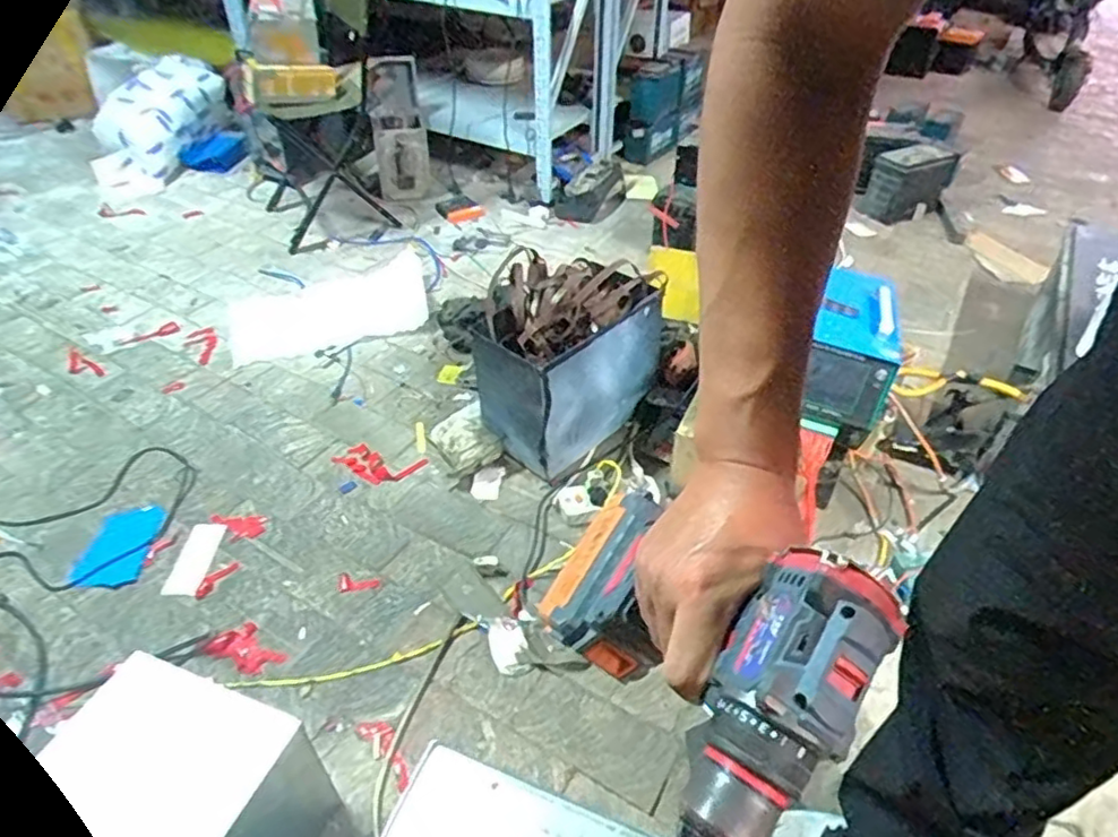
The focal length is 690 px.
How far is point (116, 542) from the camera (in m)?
1.299
